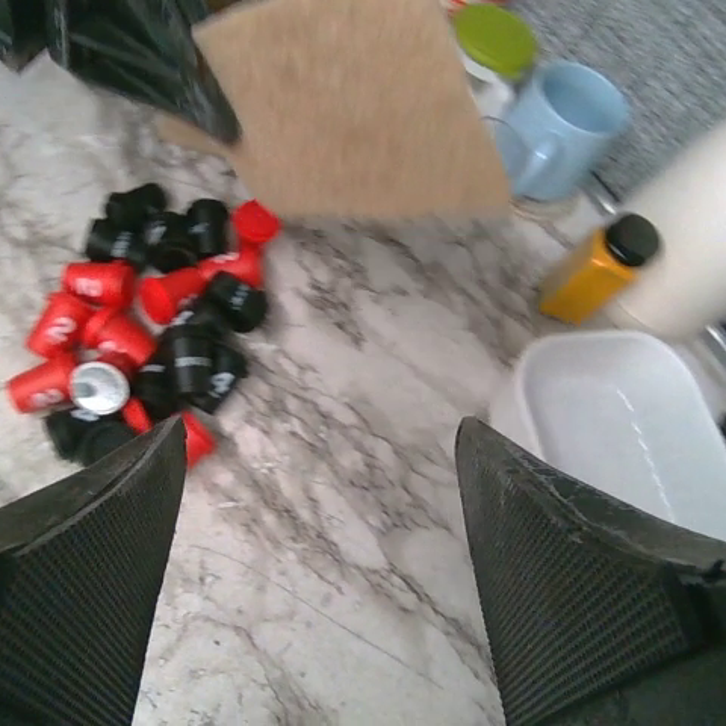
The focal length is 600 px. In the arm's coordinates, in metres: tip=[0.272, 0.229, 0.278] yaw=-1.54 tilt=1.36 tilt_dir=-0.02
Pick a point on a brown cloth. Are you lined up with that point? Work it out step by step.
Brown cloth: pixel (348, 94)
Spot straight below the gripper: (216, 580)
Gap right in the image ≈ 0.014 m
Gap up in the image ≈ 0.139 m
Image right, in the arm's axes = (cos(yaw), sin(yaw)) = (cos(-1.54), sin(-1.54)) = (0.031, -1.000)
Image up, in the arm's axes = (-sin(yaw), cos(yaw)) = (1.000, 0.031)
Move = gap right × image right + gap up × image up = 0.014 × (0.031, -1.000) + 0.139 × (1.000, 0.031) = (0.139, -0.010) m
Goal = tip + move = (0.272, 0.229) + (0.139, -0.010) = (0.411, 0.219) m
Length of the move = √(0.139² + (-0.010)²) = 0.139 m
Lined up (within 0.02 m)? 0.139 ≥ 0.02, so no
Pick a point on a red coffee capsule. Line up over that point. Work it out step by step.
Red coffee capsule: pixel (56, 333)
Spot straight below the gripper: (216, 580)
Gap right in the image ≈ -0.120 m
Gap up in the image ≈ 0.144 m
Image right, in the arm's axes = (cos(yaw), sin(yaw)) = (cos(-1.54), sin(-1.54)) = (0.031, -1.000)
Image up, in the arm's axes = (-sin(yaw), cos(yaw)) = (1.000, 0.031)
Move = gap right × image right + gap up × image up = -0.120 × (0.031, -1.000) + 0.144 × (1.000, 0.031) = (0.140, 0.124) m
Goal = tip + move = (0.272, 0.229) + (0.140, 0.124) = (0.412, 0.353) m
Length of the move = √(0.140² + 0.124²) = 0.187 m
Already lined up (within 0.02 m)? 0.187 ≥ 0.02, so no
